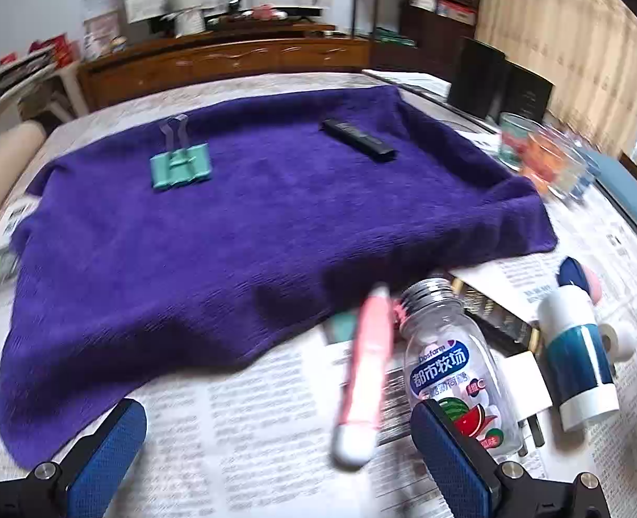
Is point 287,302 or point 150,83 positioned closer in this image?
point 287,302

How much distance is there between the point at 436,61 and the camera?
83.42 inches

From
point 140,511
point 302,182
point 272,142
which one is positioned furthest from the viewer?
point 272,142

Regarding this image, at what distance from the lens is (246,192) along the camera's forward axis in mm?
211

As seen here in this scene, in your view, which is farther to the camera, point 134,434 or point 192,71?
point 192,71

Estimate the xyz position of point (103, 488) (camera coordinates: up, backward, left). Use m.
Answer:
(-0.062, -0.057, 0.059)

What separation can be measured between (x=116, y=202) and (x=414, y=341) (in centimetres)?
21.4

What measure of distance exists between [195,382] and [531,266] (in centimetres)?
22.9

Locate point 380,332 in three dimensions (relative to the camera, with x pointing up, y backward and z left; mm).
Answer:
(-31, -137, -27)

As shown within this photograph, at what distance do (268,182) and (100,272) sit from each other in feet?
0.413

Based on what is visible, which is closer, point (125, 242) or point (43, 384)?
point (43, 384)

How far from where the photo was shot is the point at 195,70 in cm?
160.5

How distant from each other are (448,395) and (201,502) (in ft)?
0.333

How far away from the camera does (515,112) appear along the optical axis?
0.389 m

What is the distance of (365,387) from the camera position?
0.118 m

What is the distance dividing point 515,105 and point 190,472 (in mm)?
557

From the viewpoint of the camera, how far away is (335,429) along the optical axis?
0.116 m

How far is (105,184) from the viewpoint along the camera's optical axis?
20.8cm

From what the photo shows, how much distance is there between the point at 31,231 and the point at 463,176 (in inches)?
12.41

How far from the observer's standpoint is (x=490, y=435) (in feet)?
0.308

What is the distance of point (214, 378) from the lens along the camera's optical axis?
0.126 metres

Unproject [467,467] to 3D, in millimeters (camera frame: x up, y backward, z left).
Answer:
(-52, -66, -42)

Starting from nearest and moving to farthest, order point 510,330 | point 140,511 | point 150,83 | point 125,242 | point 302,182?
point 140,511
point 510,330
point 125,242
point 302,182
point 150,83
